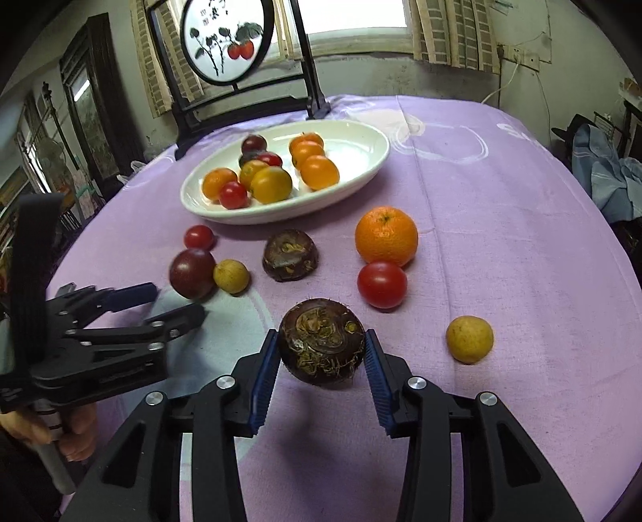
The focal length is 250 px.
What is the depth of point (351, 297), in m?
0.166
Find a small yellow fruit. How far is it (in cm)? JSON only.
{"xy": [469, 336], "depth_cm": 11.1}
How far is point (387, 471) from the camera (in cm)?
9.2
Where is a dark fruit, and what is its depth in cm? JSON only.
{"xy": [322, 337], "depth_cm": 10.4}
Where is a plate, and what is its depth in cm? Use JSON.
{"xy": [357, 147], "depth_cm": 29.5}
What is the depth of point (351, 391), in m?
0.125
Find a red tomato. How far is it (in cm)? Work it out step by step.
Location: (382, 283)
Opposite edges: (357, 285), (407, 285)
Apparent size = 407 - 357 = 50 px
Actual size: about 3.0 cm
Depth = focal length * actual size / apparent size = 250 * 3.0 / 50 = 15.0 cm
